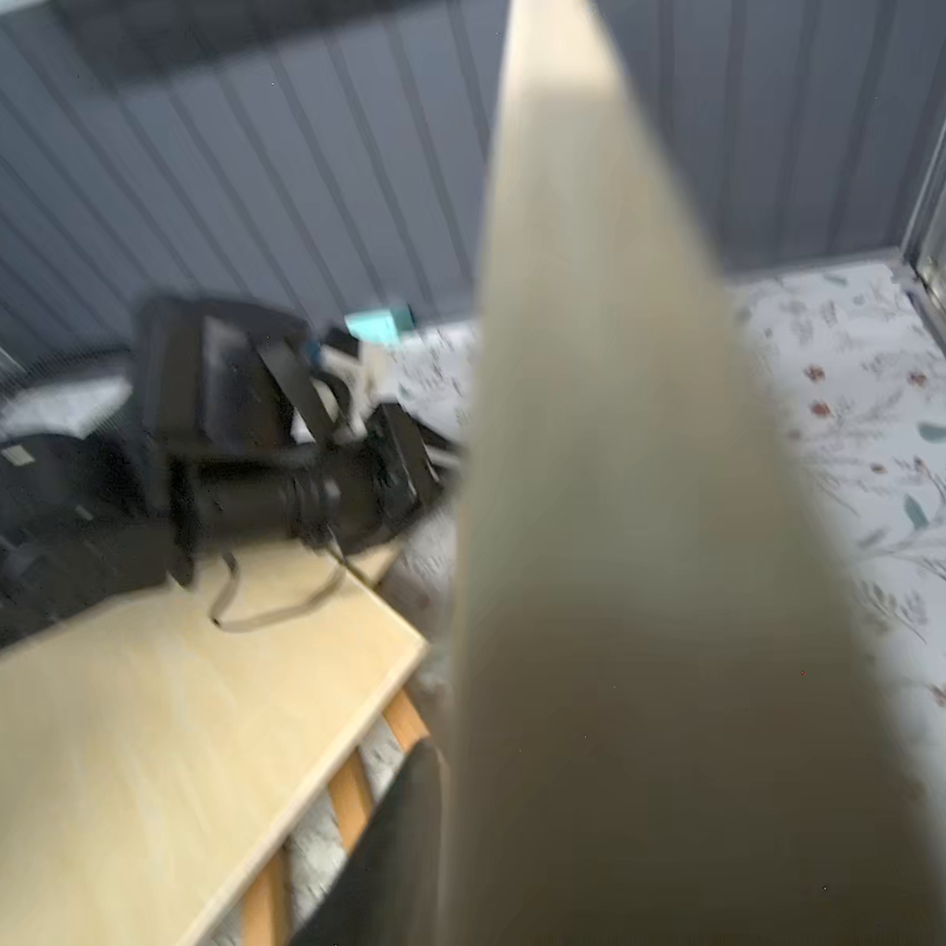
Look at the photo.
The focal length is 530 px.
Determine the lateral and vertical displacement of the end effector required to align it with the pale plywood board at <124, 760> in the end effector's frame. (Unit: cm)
Left by 24.9 cm and down by 21.2 cm
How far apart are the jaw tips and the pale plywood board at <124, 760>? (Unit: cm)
Roughly 36.1 cm
